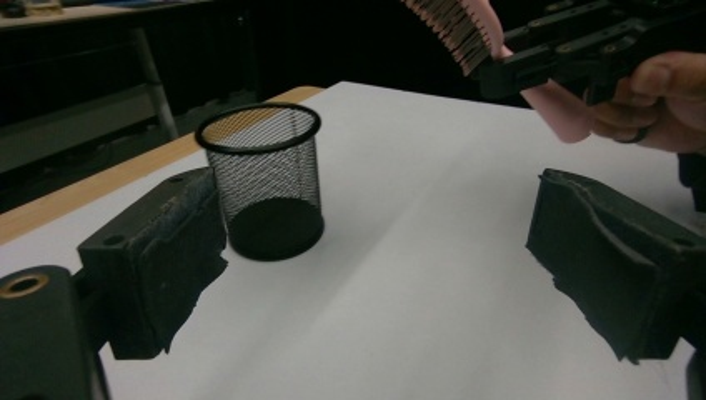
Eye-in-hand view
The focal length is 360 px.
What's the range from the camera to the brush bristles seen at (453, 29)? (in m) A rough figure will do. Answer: 0.20 m from the camera.
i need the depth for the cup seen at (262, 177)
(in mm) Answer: Around 243 mm.
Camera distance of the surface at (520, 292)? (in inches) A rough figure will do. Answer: Around 10 in.
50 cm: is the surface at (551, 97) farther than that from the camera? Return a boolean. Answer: false
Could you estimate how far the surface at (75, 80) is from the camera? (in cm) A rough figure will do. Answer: About 152 cm from the camera.
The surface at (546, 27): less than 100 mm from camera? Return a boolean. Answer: false
